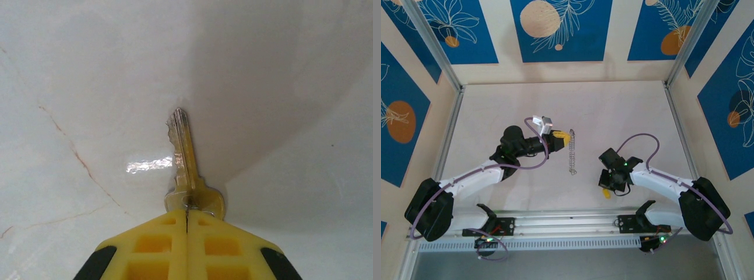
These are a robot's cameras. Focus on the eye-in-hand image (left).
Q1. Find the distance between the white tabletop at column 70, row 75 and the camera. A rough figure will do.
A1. 86 mm

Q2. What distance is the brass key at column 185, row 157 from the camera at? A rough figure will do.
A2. 88 mm

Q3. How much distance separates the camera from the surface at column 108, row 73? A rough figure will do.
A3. 82 mm

